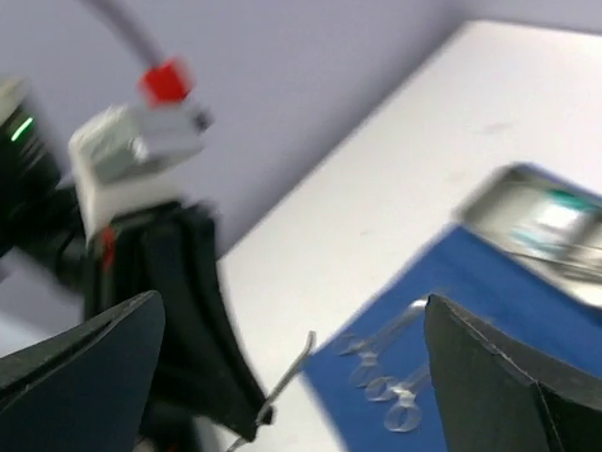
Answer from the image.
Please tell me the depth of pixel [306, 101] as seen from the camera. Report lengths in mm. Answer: about 845 mm
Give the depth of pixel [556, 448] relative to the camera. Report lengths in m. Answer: about 0.067 m
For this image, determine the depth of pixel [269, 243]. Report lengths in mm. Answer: about 801 mm
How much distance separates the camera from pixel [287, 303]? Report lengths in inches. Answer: about 26.9 in
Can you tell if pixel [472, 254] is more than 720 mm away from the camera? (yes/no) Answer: no
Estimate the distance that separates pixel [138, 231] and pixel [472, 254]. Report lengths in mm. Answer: about 401 mm
